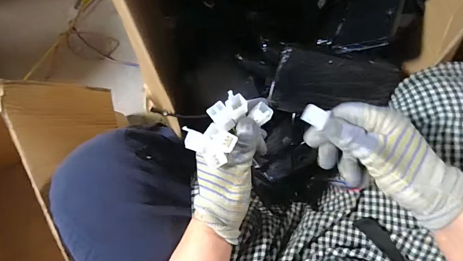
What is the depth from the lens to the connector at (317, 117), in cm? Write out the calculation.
Edge pixels: (304, 109), (326, 122)
Physical size parallel to the image plane ≈ 2.4 cm
Size in pixels = √((326 - 304)² + (122 - 109)²) = 26 px
Focal length ≈ 320 px
Distance from the camera = focal length · physical size / size in pixels = 320 · 2.4 / 26 = 29.5 cm
